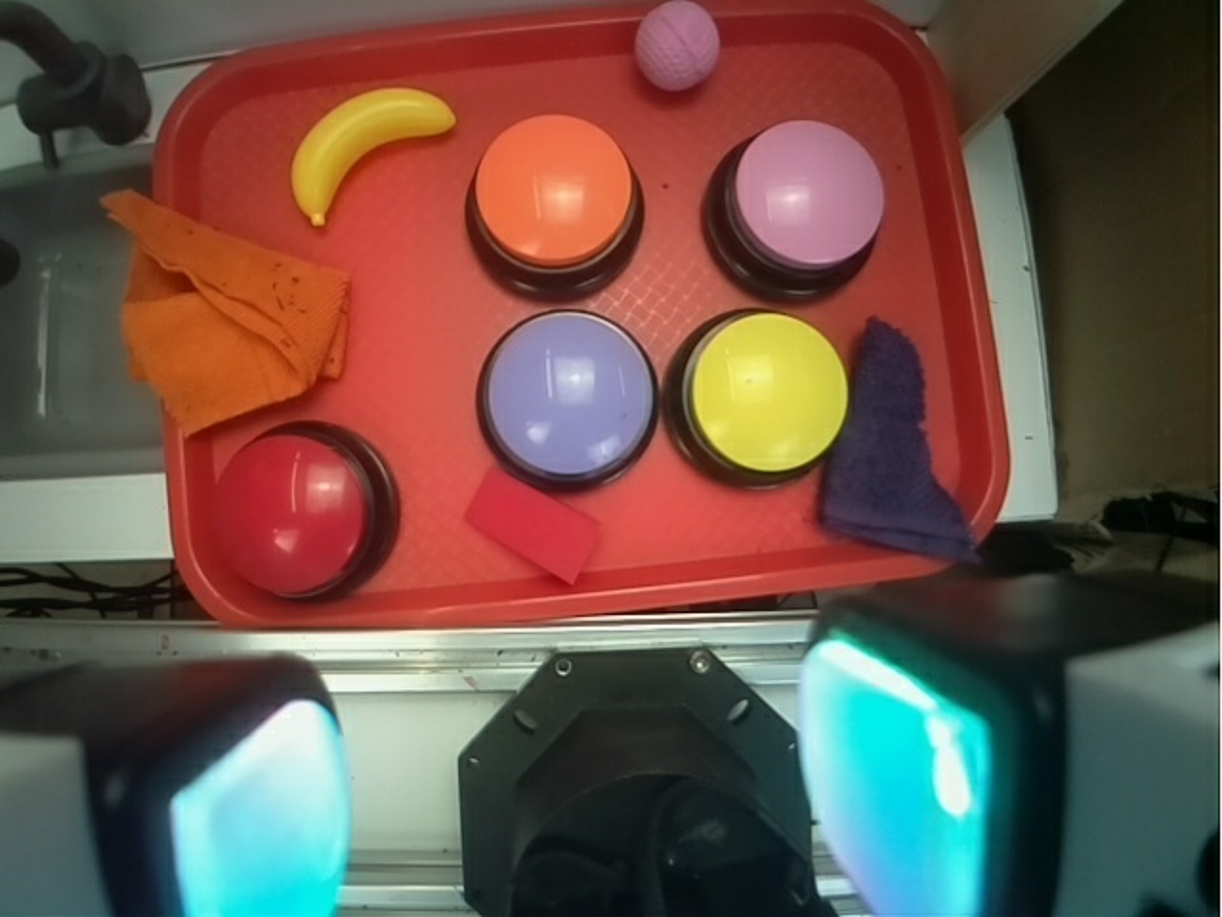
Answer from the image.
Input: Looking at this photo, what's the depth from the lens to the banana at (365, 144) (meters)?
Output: 0.298 m.
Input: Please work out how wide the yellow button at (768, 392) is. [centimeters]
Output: 7.2 cm.
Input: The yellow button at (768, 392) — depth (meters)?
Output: 0.274 m.
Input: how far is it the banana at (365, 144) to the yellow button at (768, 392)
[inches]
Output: 8.9 in.
